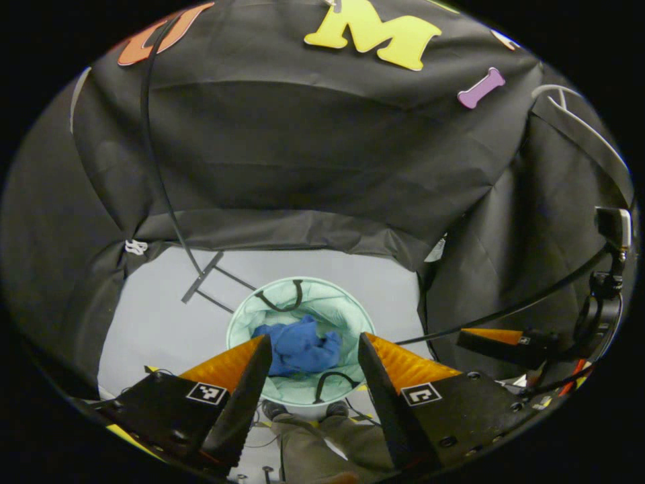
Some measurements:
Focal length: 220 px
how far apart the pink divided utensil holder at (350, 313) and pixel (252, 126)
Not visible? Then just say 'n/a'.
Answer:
n/a
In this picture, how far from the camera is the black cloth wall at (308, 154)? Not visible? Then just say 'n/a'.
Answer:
approximately 26.4 inches
